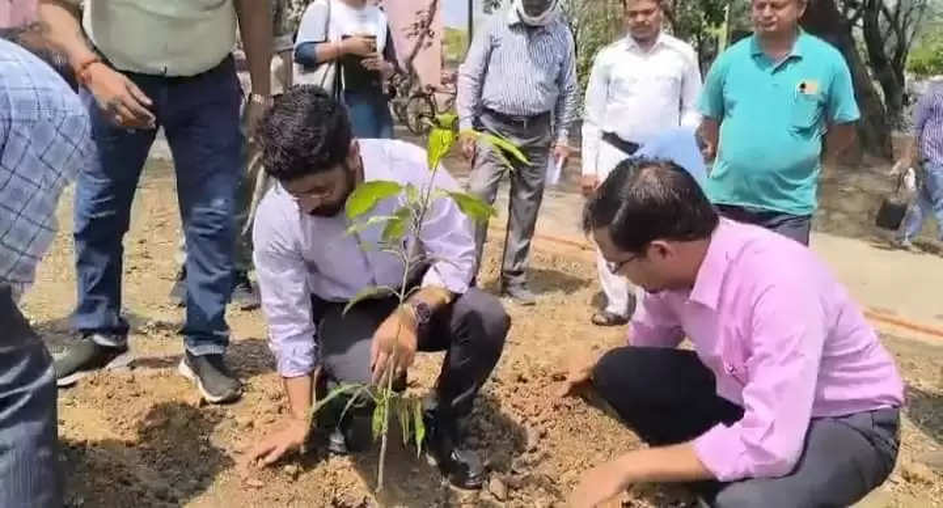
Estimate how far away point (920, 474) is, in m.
3.254
